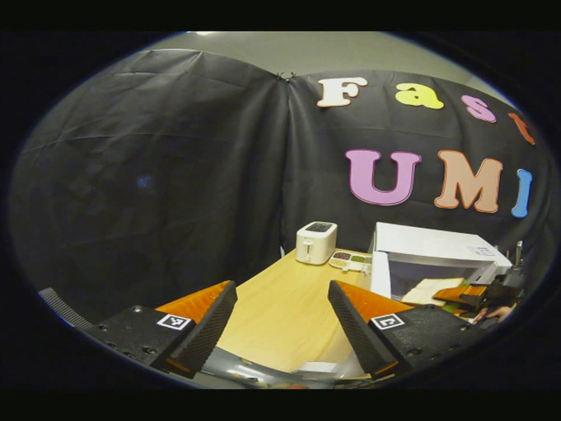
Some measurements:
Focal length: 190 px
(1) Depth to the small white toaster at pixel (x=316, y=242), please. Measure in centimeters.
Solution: 67.5cm.
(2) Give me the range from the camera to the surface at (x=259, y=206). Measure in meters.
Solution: 0.872m.
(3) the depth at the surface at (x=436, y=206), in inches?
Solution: 23.9in.
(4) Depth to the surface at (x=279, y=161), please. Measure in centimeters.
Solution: 90.3cm.
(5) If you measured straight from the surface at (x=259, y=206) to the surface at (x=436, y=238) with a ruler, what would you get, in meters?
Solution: 0.734m.
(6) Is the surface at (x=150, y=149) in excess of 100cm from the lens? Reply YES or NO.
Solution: NO.
